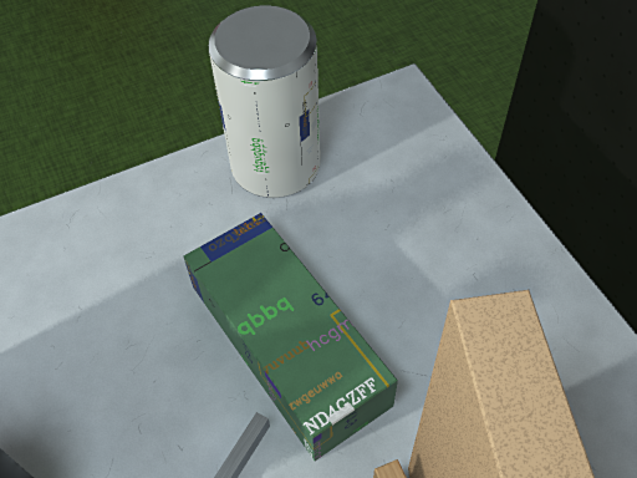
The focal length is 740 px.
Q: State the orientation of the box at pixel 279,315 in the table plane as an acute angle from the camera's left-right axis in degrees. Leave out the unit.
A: 55
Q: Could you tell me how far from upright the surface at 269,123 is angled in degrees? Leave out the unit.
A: 0
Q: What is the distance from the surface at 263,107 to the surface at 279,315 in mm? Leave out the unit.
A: 127
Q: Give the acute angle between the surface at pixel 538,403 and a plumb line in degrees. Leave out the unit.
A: 90
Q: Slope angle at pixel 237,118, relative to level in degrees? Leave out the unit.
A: 90
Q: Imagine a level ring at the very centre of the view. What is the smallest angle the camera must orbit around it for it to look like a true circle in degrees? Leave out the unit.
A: 34
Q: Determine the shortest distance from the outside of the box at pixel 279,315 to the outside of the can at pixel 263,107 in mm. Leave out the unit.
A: 39
